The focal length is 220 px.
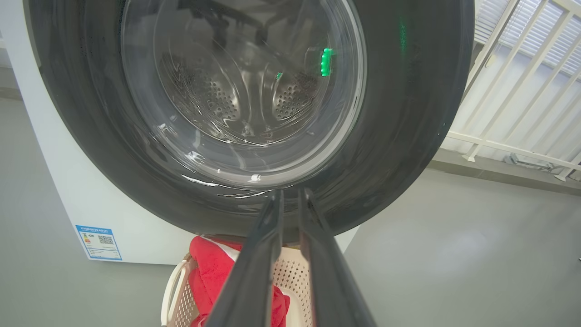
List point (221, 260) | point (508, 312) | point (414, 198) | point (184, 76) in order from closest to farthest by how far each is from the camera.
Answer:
point (184, 76) → point (221, 260) → point (508, 312) → point (414, 198)

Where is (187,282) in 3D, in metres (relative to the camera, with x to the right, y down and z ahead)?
(-0.202, 0.207, 0.423)

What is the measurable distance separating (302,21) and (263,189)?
258 mm

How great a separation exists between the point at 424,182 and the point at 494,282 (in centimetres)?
64.5

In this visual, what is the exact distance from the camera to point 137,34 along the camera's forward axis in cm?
28.8

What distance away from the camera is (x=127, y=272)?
20.45 inches

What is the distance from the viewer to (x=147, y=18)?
28.3 cm

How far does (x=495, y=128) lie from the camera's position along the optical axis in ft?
5.16

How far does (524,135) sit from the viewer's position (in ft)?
5.27

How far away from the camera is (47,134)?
0.33 metres

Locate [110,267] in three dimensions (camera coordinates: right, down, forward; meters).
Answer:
(-0.439, 0.224, 0.518)

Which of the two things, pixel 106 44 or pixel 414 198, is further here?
pixel 414 198

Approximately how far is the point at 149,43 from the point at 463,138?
198.4 cm

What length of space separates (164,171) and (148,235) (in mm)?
200

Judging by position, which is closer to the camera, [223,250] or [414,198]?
[223,250]

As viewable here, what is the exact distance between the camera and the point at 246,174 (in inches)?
15.47

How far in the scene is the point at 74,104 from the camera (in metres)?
0.27

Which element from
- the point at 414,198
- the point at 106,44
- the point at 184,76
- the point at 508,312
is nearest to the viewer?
the point at 106,44

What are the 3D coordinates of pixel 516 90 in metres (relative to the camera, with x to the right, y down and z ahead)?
(1.476, -0.560, 1.392)

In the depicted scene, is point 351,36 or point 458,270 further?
point 458,270

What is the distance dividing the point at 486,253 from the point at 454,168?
0.82 m

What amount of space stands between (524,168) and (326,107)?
2320mm

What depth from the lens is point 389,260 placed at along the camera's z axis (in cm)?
75.9
